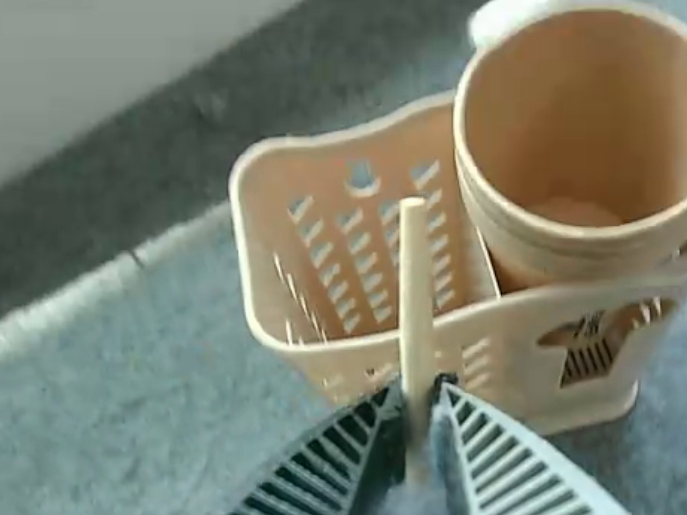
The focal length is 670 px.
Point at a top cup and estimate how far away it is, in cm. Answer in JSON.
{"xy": [596, 118], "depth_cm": 22.2}
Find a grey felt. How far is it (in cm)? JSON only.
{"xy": [109, 417], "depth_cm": 35.4}
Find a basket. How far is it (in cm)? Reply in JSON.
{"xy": [556, 356], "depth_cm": 24.0}
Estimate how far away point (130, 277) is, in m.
0.391
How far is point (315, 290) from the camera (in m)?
0.276
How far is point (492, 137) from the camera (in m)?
0.208
